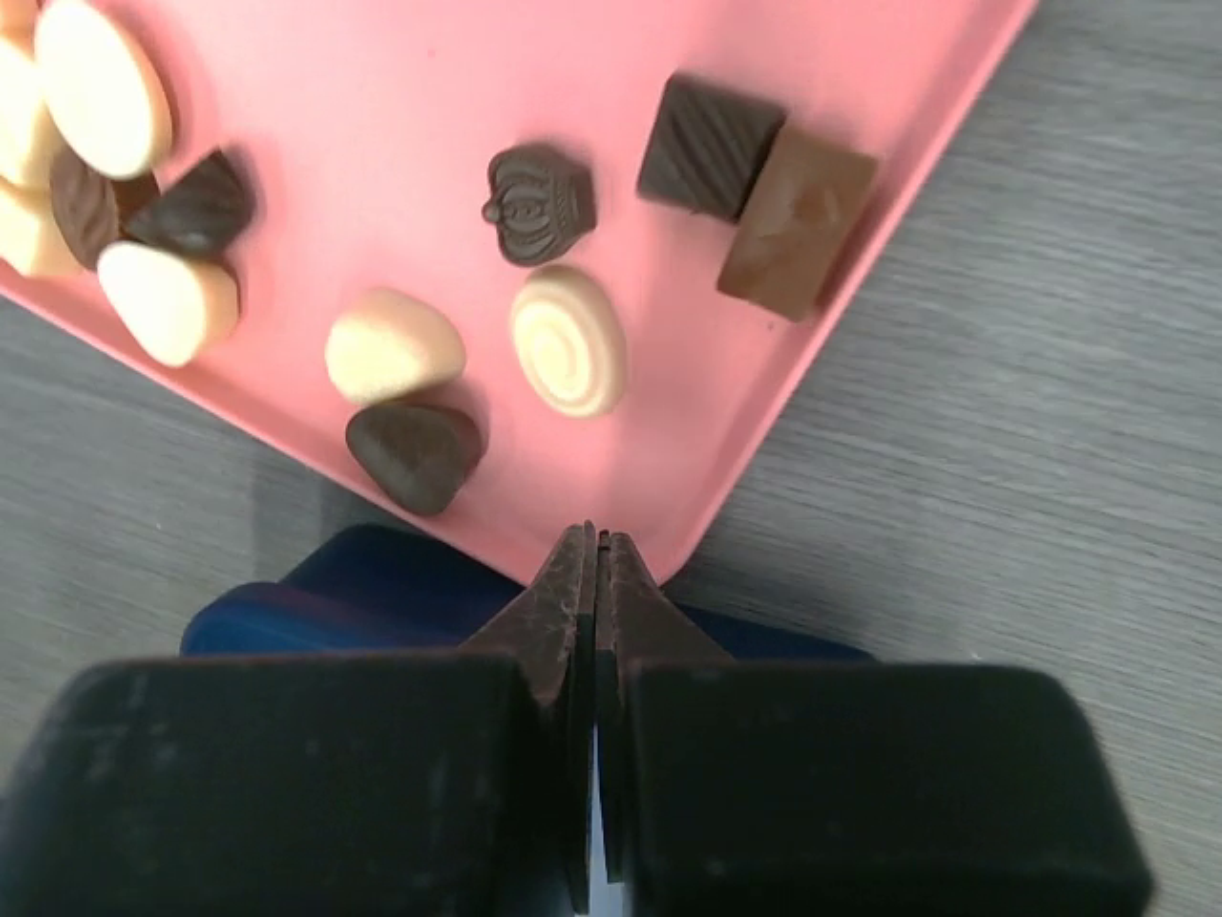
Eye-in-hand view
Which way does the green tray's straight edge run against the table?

The tray is pink, not green, and its right edge runs diagonally across the grey surface.

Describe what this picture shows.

A pink tray holding assorted white, milk and dark chocolate-like pieces sits on a grey wood-grain surface. The dark jaws of a gripper come in from the bottom, with something dark blue partly visible behind them.

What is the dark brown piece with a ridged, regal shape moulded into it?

A crown-shaped chocolate

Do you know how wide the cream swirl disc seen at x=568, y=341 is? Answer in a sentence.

The real-world width of the cream swirl disc seen at x=568, y=341 is close to 0.027 m.

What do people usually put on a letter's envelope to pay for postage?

A stamp

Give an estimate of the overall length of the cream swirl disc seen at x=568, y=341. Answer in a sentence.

Taking its longest dimension, the cream swirl disc seen at x=568, y=341 measures about 0.038 m.

